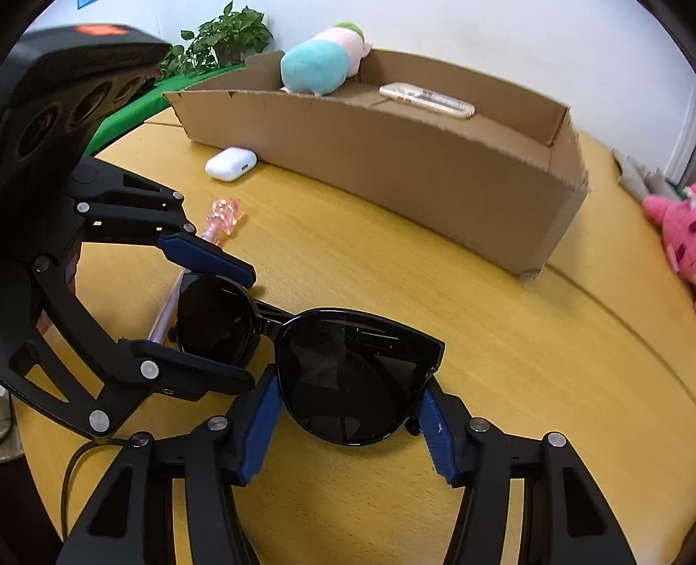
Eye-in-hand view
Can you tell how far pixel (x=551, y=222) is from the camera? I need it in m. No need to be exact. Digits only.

0.12

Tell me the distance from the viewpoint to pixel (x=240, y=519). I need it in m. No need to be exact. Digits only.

0.09

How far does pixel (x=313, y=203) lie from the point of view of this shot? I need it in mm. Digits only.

209

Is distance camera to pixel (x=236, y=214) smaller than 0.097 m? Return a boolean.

False

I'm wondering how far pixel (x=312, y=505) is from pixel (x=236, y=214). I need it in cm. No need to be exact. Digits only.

19

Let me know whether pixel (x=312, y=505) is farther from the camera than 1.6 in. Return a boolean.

True

